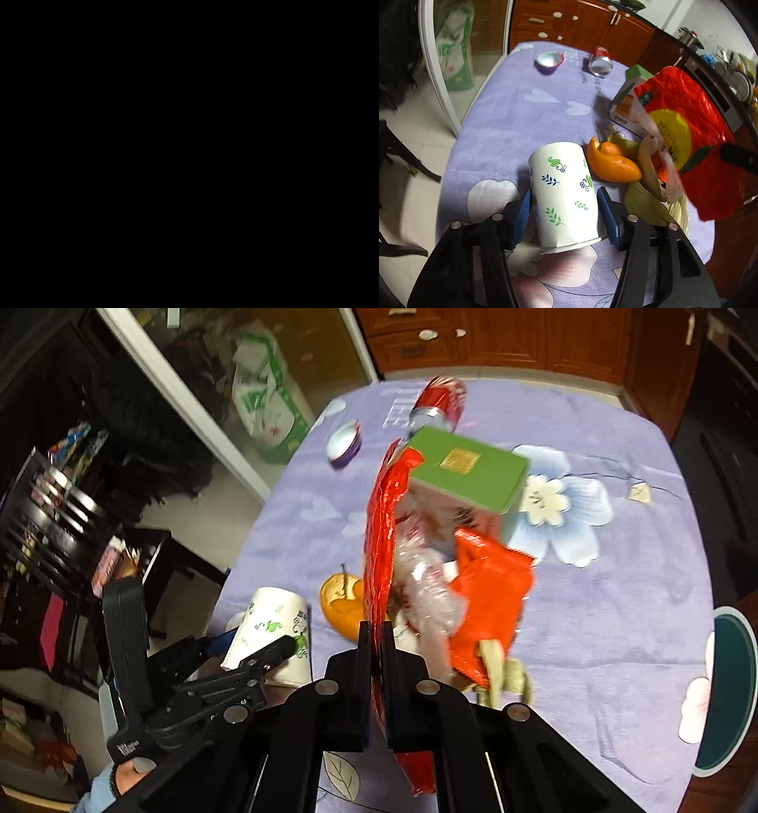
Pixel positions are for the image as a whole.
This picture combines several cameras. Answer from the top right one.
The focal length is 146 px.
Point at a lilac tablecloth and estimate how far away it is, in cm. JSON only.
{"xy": [502, 123], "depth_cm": 18.6}
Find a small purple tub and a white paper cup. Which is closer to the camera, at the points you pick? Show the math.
Small purple tub: pixel (548, 61), depth ≈ 26.4 cm
White paper cup: pixel (562, 189), depth ≈ 9.9 cm
Depths: 9.9 < 26.4
Closer: white paper cup
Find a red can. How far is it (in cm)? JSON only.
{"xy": [600, 61], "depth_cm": 27.2}
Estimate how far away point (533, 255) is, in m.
0.12
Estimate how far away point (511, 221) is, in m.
0.07
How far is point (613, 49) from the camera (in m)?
1.04
